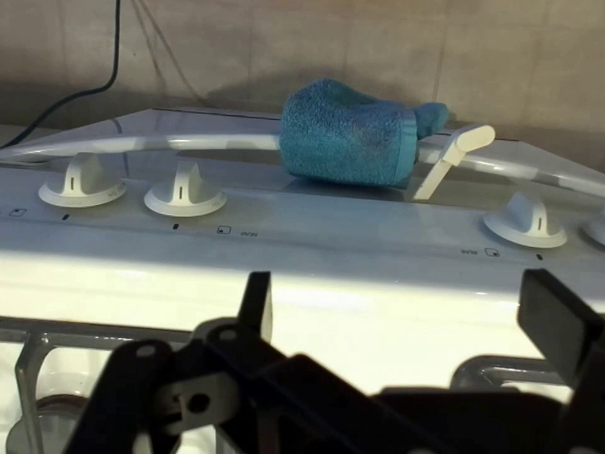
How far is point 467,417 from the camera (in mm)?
86

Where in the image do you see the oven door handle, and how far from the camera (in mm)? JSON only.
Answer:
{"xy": [156, 144], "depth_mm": 419}

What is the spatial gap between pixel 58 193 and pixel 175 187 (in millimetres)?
83

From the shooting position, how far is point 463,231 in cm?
34.5

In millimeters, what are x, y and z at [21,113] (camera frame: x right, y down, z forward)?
(-738, -299, 1231)

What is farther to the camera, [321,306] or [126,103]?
[126,103]

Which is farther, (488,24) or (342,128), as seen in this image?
(488,24)

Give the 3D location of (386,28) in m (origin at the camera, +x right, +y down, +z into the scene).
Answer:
(0.202, -0.475, 1.107)

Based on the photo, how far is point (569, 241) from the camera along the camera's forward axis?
33.6cm

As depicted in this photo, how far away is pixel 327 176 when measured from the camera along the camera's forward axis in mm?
409

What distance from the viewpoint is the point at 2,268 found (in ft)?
0.95

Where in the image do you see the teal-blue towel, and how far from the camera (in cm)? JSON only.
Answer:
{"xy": [345, 139], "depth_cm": 38.9}

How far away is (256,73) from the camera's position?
1165 millimetres

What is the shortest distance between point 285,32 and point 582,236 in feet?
3.14

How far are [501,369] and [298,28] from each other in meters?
1.02

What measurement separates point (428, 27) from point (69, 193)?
1.01 meters

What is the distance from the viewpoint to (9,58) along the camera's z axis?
46.70 inches

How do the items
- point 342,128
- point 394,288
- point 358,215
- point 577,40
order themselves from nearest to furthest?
point 394,288, point 358,215, point 342,128, point 577,40

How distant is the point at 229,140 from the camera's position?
41.4 centimetres
